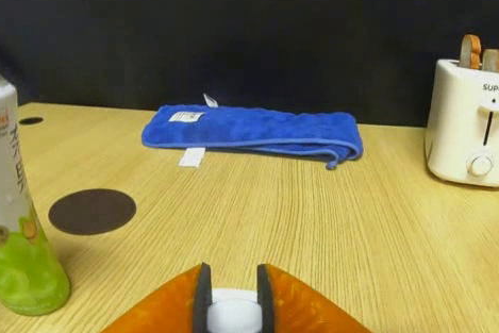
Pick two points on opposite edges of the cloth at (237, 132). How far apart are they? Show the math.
True span ≈ 35.6 cm
Edges: (143, 130), (360, 135)
Span in the image = √((360 − 143)² + (135 − 130)²) = 217 px
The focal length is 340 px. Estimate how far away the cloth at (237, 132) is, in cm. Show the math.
Depth = focal length × true span / span in the image = 340 × 35.6 / 217 = 55.8 cm
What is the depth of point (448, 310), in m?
0.170
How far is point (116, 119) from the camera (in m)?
0.680
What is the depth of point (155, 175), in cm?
42.9
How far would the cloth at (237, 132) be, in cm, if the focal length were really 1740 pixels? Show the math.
Depth = focal length × true span / span in the image = 1740 × 35.6 / 217 = 285.5 cm
